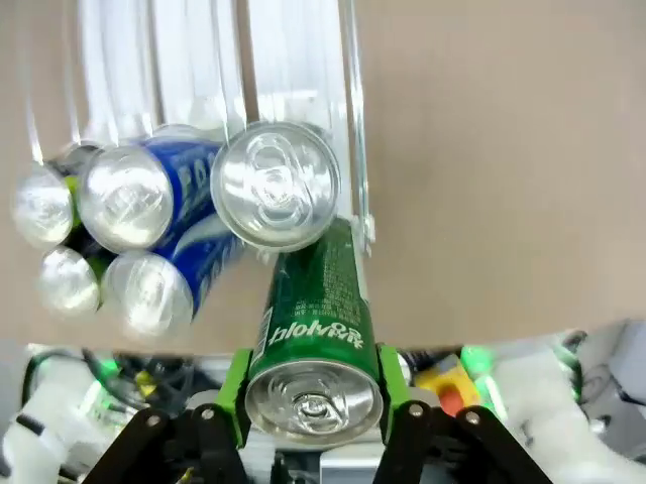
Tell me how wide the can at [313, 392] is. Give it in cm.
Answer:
around 4.2 centimetres
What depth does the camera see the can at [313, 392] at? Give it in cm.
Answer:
around 11.3 centimetres
